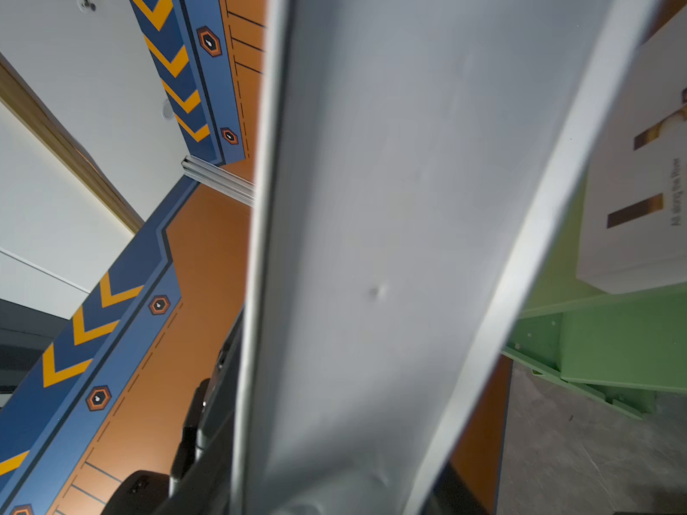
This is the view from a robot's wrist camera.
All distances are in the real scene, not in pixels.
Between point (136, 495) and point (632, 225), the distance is 12.5in.
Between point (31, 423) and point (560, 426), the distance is 38.1in.
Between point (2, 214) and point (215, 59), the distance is 64.0in.
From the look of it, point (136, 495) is 6.4in from the camera.
